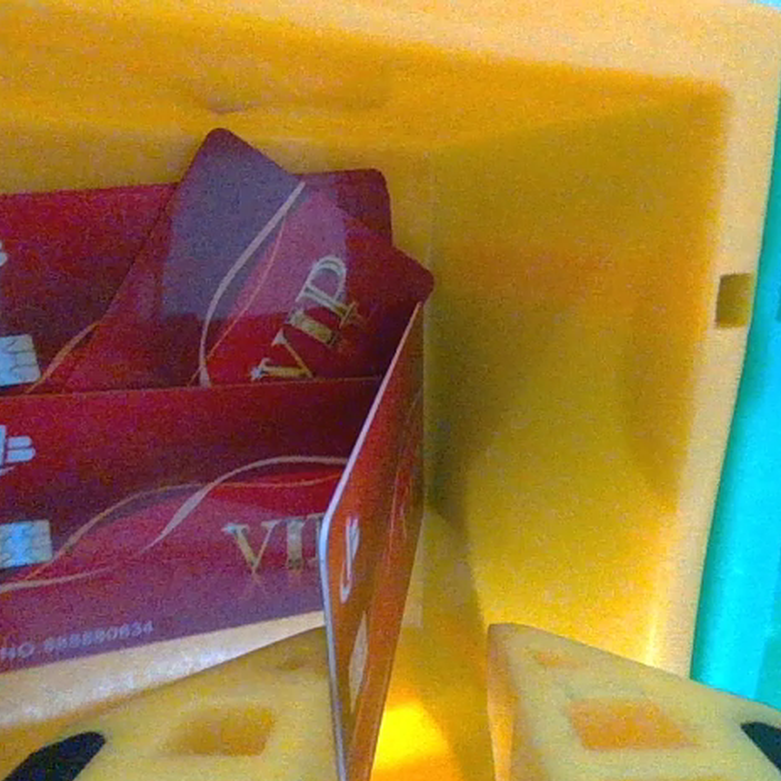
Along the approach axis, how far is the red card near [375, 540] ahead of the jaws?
10 mm along the approach axis.
